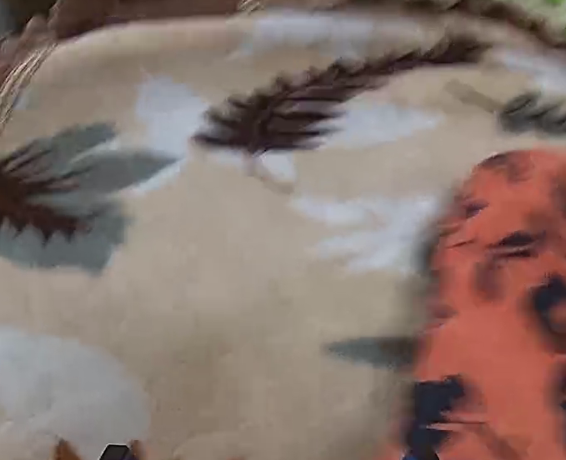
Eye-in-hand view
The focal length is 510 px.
Q: Looking at this photo, what's the depth of the cream leaf-print blanket seen at 67,334? Roughly is fine.
A: 18cm
Q: Looking at this photo, what's the depth of the spot at 34,55? Roughly is fine.
A: 28cm
Q: Looking at this photo, what's the depth of the spot at 227,217? Roughly is fine.
A: 23cm
